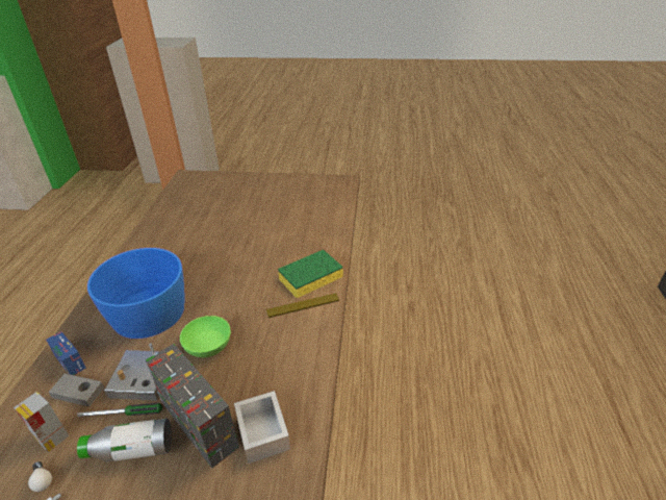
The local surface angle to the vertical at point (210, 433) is 0 degrees.
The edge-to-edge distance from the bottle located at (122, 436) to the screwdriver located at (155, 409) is 0.031 meters.
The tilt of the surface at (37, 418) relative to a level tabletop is 89 degrees.
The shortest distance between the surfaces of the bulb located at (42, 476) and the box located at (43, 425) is 0.022 meters.
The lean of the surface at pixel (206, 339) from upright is 90 degrees.
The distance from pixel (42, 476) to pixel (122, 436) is 0.109 meters.
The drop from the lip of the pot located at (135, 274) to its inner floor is 0.090 meters.
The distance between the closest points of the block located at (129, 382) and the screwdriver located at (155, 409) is 0.012 meters.
